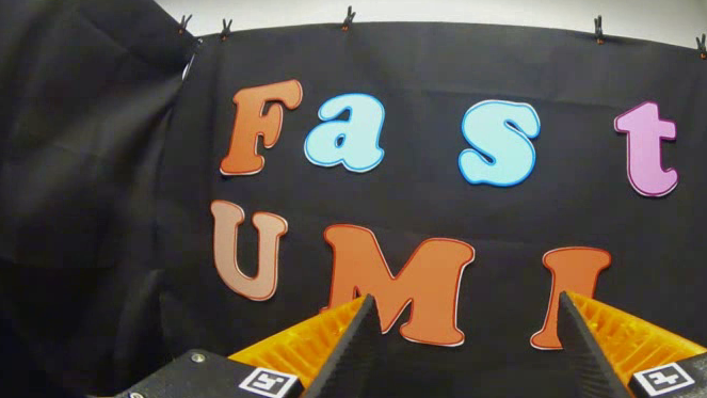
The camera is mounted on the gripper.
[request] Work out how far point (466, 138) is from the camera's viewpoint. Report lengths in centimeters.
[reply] about 75.5 cm
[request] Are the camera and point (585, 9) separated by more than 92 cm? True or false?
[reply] true
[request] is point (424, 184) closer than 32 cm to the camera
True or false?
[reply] false
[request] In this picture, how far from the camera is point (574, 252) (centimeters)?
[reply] about 61.8 cm
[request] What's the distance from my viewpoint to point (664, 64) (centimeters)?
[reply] about 61.7 cm
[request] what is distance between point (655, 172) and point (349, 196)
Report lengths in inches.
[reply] about 29.0 in
